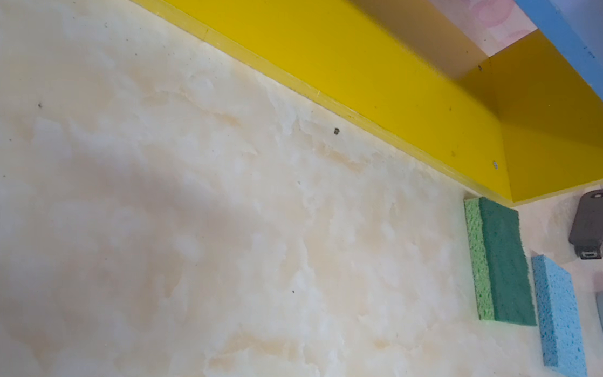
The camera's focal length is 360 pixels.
Question: is pixel (589, 195) behind pixel (305, 247) depth-wise
Answer: yes

Question: Farther one, pixel (516, 229) or pixel (138, 185)?
Answer: pixel (516, 229)

Question: Depth to pixel (253, 234), please. A rough figure will do. Write numbers in words.
Answer: twenty-two centimetres

Question: How far away from the viewer does pixel (367, 340) sit? A rough figure will do. Write numbers in words.
Answer: twenty-five centimetres

Question: Give me the depth of pixel (493, 45). A rough figure will do. Write numbers in words.
Answer: sixty centimetres

